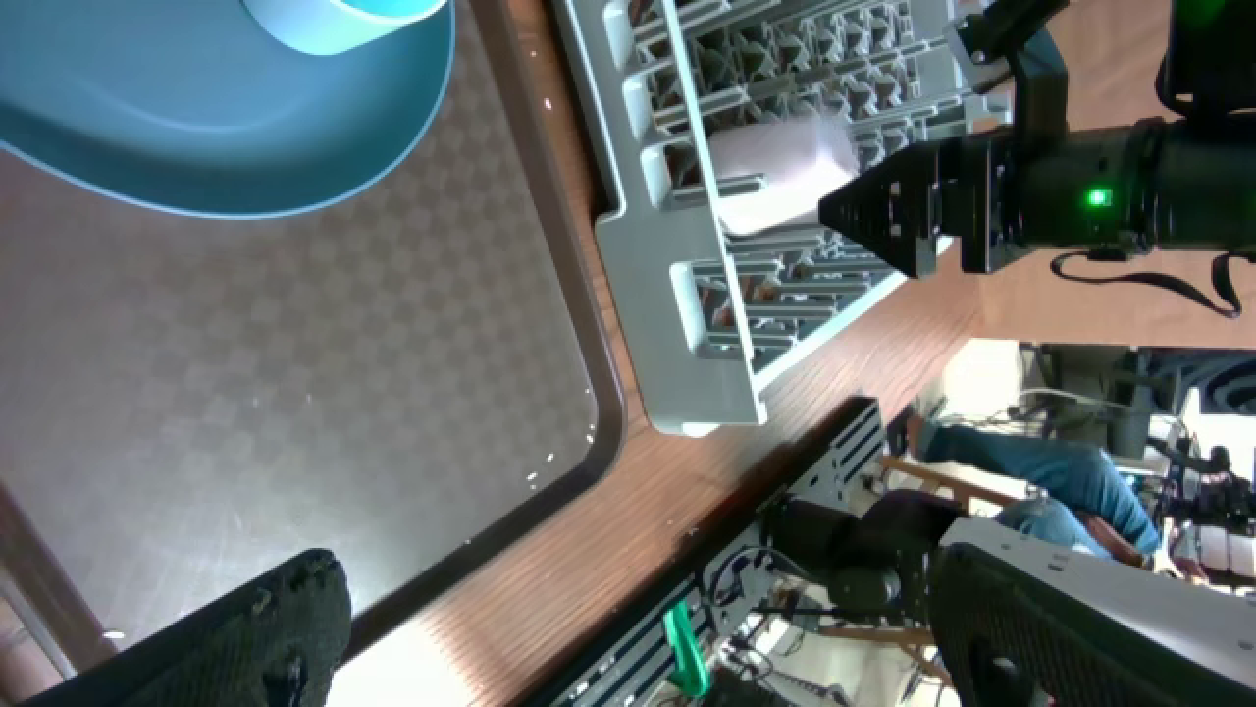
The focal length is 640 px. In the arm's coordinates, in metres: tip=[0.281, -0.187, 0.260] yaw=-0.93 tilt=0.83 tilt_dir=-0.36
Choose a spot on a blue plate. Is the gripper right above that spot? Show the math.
Blue plate: pixel (163, 107)
Going straight down, the gripper lands at: (235, 405)
Offset right in the picture ≈ -0.025 m
Offset up in the picture ≈ 0.127 m
Picture right, in the arm's axes = (cos(yaw), sin(yaw)) = (cos(-0.93), sin(-0.93)) = (0.598, -0.802)
Picture up, in the arm's axes = (-sin(yaw), cos(yaw)) = (0.802, 0.598)
Move = offset right × picture right + offset up × picture up = -0.025 × (0.598, -0.802) + 0.127 × (0.802, 0.598) = (0.087, 0.096) m
Target = tip + move = (0.281, -0.187) + (0.087, 0.096) = (0.368, -0.091) m
Length of the move = √(0.087² + 0.096²) = 0.130 m
Lined up (within 0.02 m)? 0.130 ≥ 0.02, so no
